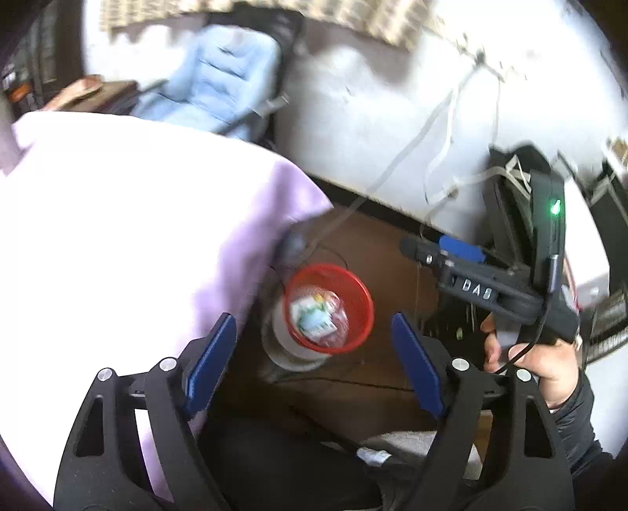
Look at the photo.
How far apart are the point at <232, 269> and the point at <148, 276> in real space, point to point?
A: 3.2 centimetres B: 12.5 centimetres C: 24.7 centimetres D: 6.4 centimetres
D: 6.4 centimetres
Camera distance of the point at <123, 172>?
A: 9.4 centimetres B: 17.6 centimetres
B: 17.6 centimetres
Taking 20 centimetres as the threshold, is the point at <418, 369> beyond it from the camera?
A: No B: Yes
A: No
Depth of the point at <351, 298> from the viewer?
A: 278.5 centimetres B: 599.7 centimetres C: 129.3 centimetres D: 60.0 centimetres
D: 60.0 centimetres
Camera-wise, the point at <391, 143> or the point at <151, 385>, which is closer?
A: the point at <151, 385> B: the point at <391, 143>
A: the point at <151, 385>
